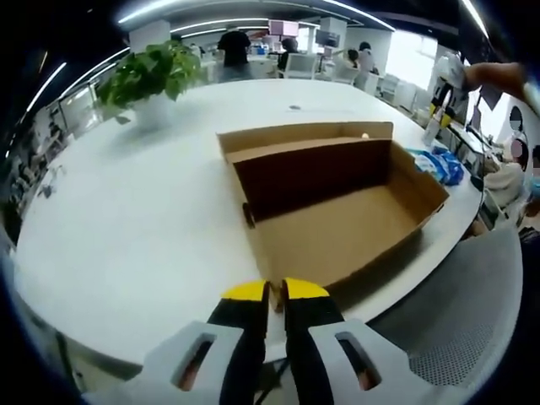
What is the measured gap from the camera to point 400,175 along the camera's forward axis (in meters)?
0.276

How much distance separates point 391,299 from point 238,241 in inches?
8.97

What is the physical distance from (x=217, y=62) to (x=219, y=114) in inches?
104.88

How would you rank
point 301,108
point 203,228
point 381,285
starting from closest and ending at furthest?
1. point 381,285
2. point 203,228
3. point 301,108

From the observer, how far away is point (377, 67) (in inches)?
124.88

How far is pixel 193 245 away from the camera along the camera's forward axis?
0.224 m

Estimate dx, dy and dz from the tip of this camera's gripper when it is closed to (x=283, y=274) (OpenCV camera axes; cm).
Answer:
(1.0, 3.9, 7.9)

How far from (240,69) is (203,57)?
265.9 cm

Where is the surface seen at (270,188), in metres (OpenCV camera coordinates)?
(-0.009, -0.017, 0.250)

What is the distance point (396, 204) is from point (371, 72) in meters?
4.730

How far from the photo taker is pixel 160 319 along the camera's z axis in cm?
15.0

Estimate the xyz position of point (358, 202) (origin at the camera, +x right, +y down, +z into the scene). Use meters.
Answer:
(0.139, 0.002, 0.282)

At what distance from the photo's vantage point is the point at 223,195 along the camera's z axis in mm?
286

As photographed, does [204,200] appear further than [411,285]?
Yes

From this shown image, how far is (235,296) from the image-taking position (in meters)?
0.087

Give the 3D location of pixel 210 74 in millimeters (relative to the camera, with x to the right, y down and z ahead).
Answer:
(-1194, -2279, 2463)

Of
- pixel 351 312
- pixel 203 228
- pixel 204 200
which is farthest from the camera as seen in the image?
pixel 204 200

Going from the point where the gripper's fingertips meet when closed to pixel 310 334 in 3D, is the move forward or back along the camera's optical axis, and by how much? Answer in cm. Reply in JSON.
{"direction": "back", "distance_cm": 6.8}

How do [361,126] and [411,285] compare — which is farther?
[361,126]

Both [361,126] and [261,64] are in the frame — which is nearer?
[361,126]

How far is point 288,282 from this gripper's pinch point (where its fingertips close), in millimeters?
22

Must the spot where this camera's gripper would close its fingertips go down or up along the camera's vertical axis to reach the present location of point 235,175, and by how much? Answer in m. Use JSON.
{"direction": "up", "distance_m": 0.078}

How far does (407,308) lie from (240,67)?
309.0 centimetres

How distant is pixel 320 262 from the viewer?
0.701 feet

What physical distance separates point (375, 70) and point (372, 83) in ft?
2.260

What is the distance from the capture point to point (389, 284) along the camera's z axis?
19.1cm

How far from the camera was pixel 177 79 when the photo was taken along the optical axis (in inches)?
14.36
